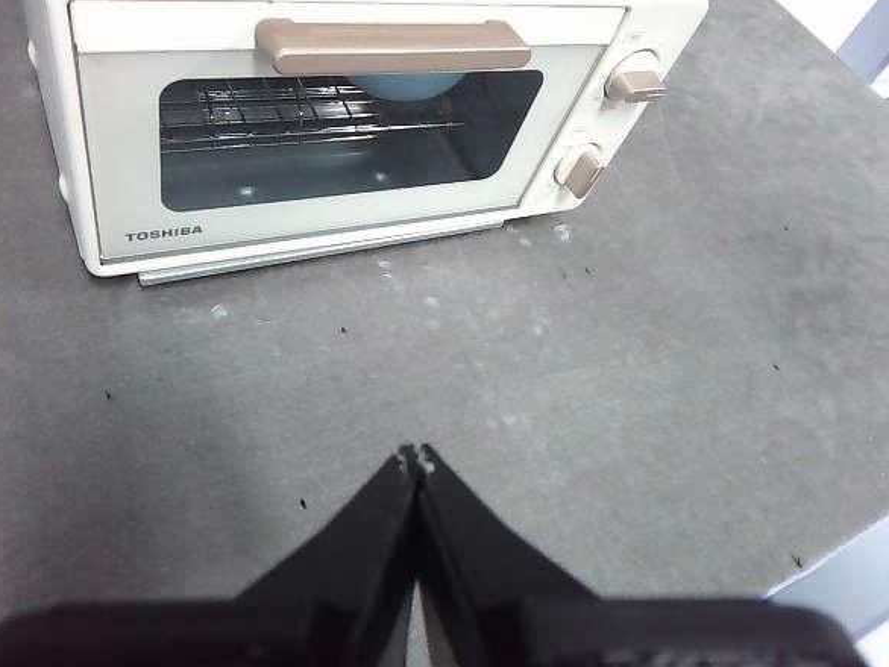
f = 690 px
**Work out how much the end effector should move sideways and vertically to point at the handle at (304, 47).
[a] left by 1.9in / up by 3.1in
[b] left by 1.9in / down by 3.1in
[c] right by 1.9in / up by 3.1in
[d] right by 1.9in / down by 3.1in**
a

**Depth reading at the handle at (304, 47)?
[a] 8.0in
[b] 11.6in**
b

